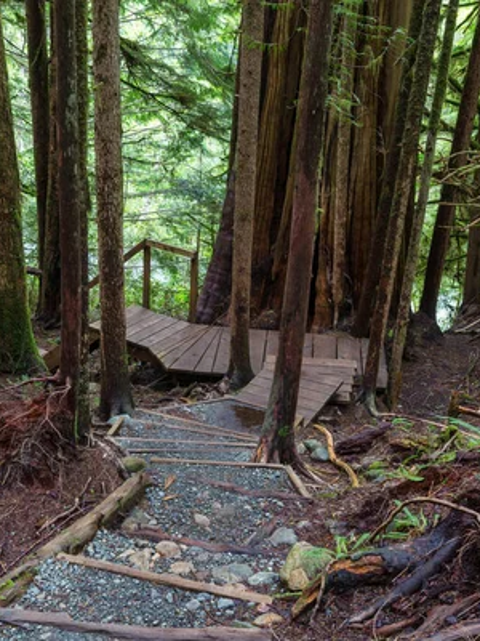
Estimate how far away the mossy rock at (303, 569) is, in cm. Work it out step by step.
Endpoints: (324, 547), (288, 589)
True span ≈ 28.0 cm
Span in pixels = √((324 - 288)² + (589 - 547)²) = 55 px
Focal length ≈ 590 px
Depth = focal length × true span / span in pixels = 590 × 28.0 / 55 = 300.4 cm
